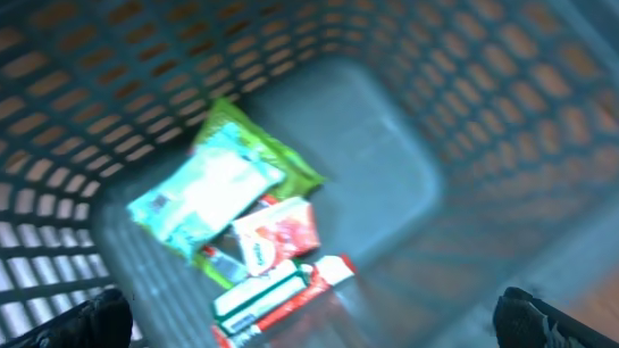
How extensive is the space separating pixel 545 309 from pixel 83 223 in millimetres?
408

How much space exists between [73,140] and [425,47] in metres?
0.309

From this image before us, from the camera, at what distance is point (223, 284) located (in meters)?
0.366

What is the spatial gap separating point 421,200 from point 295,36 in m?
0.215

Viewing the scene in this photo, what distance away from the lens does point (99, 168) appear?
0.363m

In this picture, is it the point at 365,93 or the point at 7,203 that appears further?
the point at 365,93

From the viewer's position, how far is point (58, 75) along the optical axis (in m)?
0.250

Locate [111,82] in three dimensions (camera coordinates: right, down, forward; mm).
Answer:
(-149, -69, 280)

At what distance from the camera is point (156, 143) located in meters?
0.380

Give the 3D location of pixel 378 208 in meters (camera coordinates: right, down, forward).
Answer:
(0.075, 0.038, 0.399)

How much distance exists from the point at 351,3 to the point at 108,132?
0.806 feet

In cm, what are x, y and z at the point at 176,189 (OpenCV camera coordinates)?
(-12.8, 1.5, 35.8)

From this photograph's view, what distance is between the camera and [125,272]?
1.253 feet

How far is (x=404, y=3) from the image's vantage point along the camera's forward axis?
0.303 m

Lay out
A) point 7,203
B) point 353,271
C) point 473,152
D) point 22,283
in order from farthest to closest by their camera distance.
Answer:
point 353,271 → point 473,152 → point 7,203 → point 22,283

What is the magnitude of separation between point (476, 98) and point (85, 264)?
377 mm

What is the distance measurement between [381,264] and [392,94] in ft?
0.602

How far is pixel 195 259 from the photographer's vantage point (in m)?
0.361

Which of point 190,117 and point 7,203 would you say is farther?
point 190,117

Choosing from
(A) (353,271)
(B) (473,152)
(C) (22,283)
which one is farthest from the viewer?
(A) (353,271)

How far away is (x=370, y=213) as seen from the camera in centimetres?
39.8

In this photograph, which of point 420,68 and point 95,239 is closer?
point 420,68

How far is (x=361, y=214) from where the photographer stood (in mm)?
398
